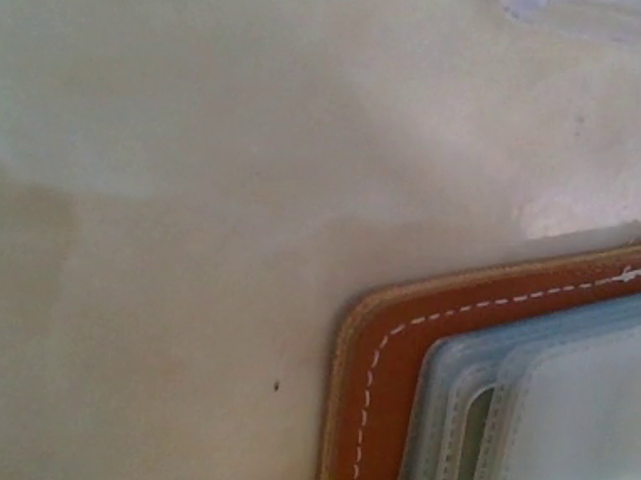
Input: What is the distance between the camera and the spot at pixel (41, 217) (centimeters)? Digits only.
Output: 5.5
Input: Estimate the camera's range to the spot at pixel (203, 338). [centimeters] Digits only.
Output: 6.7
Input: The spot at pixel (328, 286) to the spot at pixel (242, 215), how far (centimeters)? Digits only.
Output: 1.3
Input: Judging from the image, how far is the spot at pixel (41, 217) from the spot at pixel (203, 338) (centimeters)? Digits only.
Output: 1.9
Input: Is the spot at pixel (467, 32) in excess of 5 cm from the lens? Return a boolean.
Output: true
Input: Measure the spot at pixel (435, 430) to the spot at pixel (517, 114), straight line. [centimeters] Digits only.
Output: 3.9
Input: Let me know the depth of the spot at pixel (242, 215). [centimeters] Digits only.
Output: 6.3
